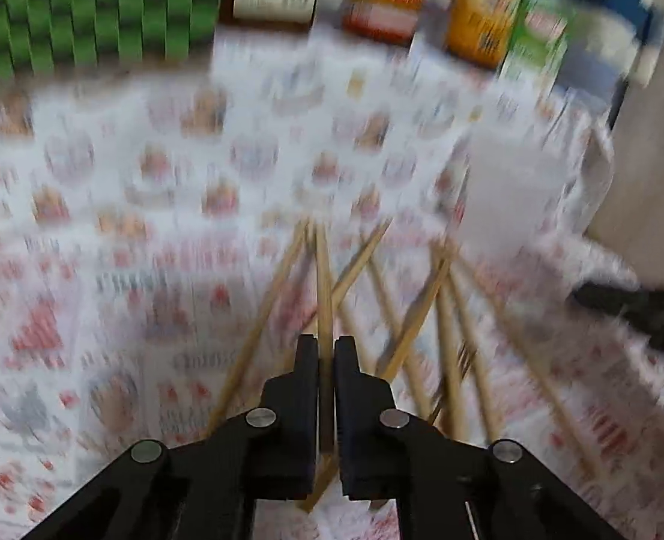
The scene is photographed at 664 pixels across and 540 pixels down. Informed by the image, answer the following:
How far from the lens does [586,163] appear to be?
441 mm

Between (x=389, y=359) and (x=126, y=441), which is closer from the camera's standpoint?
(x=126, y=441)

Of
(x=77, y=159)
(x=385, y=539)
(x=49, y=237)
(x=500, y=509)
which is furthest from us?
(x=49, y=237)

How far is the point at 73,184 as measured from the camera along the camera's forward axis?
0.209 metres

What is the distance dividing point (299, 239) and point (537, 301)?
20.9 centimetres

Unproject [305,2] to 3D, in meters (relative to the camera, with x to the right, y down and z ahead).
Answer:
(-0.018, -0.193, 0.216)

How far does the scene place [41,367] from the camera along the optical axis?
0.155 m

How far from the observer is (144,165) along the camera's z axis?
0.747 feet

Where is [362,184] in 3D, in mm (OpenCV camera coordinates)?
(27, -75, 320)

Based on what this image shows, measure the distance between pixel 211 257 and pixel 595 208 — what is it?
519mm

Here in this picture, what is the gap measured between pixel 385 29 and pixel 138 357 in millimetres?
296

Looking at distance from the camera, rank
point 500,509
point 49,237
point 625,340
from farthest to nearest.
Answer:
point 625,340
point 49,237
point 500,509

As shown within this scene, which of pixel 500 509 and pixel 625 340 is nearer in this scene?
pixel 500 509

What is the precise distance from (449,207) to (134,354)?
0.985ft

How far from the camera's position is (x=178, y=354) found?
0.189m

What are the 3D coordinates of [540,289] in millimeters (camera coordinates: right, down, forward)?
(189, 20, 297)

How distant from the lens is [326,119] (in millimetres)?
262

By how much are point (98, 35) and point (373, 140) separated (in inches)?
8.76

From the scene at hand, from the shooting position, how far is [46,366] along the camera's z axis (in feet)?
0.515

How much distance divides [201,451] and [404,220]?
0.301 meters

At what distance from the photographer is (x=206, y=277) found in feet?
0.782

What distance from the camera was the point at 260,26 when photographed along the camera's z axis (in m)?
0.218
